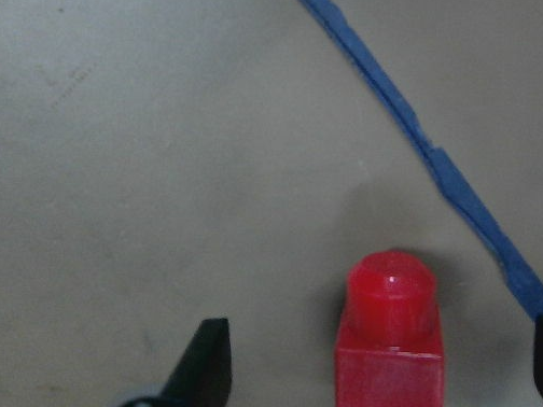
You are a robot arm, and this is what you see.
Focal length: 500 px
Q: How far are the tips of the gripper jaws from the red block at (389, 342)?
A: 1.5 cm.
